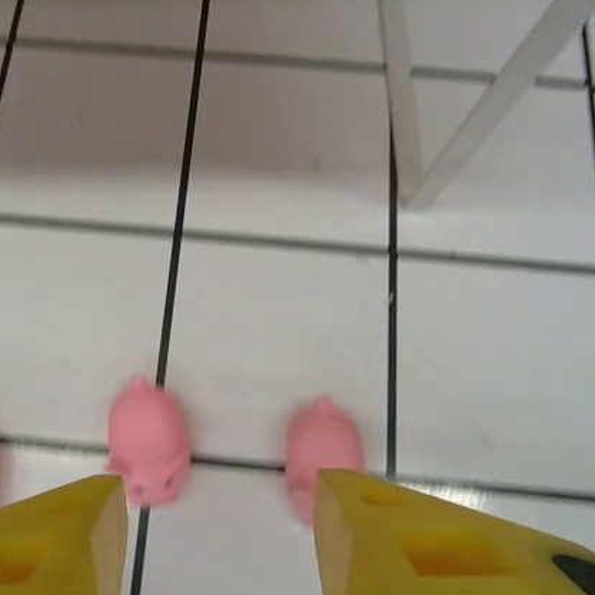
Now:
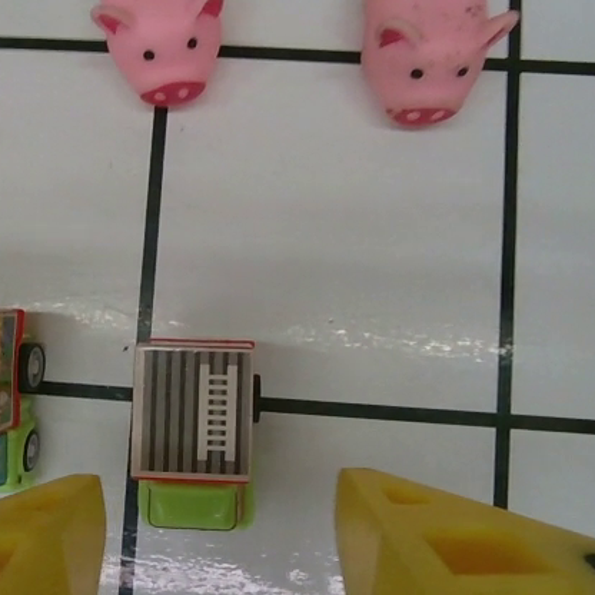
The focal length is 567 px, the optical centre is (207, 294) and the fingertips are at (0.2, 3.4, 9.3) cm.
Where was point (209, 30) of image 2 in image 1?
[180, 466]
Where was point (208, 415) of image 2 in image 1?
out of view
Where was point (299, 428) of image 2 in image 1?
out of view
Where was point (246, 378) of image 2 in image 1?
out of view
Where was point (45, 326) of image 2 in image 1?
out of view
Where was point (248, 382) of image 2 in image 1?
out of view
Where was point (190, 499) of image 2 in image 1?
out of view
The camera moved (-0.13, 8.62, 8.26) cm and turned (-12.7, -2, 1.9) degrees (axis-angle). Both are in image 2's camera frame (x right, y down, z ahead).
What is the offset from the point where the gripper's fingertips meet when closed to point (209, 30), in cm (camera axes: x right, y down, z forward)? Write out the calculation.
In image 1: (180, 466)
Lens distortion: small
Corrected for the turn = (180, 466) rotated by (12.7, 2, -1.9) degrees = (204, 336)
Shift in y = 336 - 30 = 306 px
Pixels from centre = 336 - 294 = 42 px
Depth = (focal length × move down - pixels from centre × move ahead) / shift = (567 × 8.62 - 42 × 8.26) / 306 = (4887.54 - 346.92) / 306 = 4540.62 / 306 = 14.8 cm
Right of the camera = (x - centre x) × depth / focal length = (209 - 207) × 14.8 / 567 = 0.1 cm
Down from the camera = (y - centre y) × depth / focal length = (30 - 294) × 14.8 / 567 = -6.9 cm
From the fingertips = (right, down, depth) - fingertips = (0.1, -6.9, 14.8) - (0.2, 3.4, 9.3) = (-0.1, -10.3, 5.5) cm
Is that point where the fingertips would close? no
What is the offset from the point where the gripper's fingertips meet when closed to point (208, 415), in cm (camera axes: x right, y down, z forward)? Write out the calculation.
In image 1: out of view, so can't triangulate
Estimated depth ≈ 12.7 cm
Right of the camera = (x - centre x) × depth / focal length = (208 - 207) × 12.7 / 567 = 0.0 cm
Down from the camera = (y - centre y) × depth / focal length = (415 - 294) × 12.7 / 567 = 2.7 cm
From the fingertips = (right, down, depth) - fingertips = (0.0, 2.7, 12.7) - (0.2, 3.4, 9.3) = (-0.2, -0.7, 3.4) cm
Is that point where the fingertips would close? no
